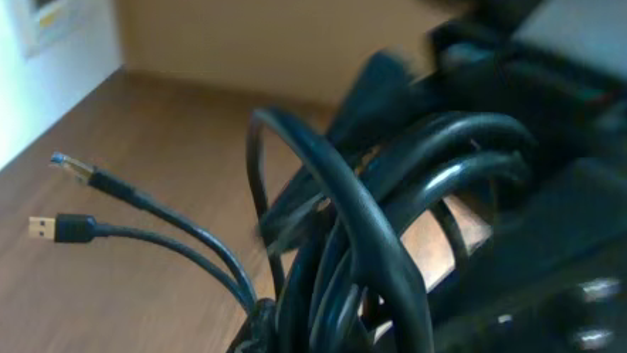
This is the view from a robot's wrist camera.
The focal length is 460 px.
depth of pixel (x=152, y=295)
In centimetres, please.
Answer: 54.5 centimetres
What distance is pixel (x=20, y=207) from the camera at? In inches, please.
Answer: 24.9 inches
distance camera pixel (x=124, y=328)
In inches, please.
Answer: 20.1 inches
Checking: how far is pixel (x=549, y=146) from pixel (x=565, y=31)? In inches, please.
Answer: 1.0 inches
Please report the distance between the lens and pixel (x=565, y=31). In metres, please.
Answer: 0.102 metres
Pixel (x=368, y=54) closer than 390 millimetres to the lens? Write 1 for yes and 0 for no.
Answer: 0
